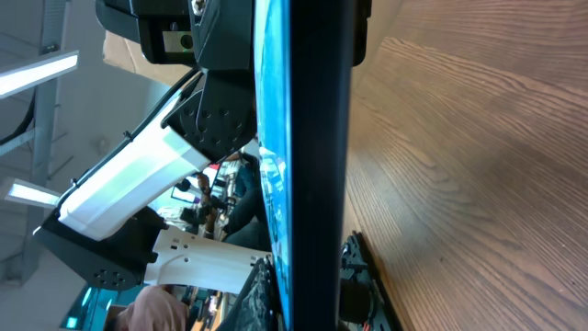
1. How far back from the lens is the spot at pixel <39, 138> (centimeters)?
290.7 cm.
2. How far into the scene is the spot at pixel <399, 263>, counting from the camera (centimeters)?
48.3 cm.
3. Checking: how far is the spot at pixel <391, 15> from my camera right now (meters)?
0.829 m.
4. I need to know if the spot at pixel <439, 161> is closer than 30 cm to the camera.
No.
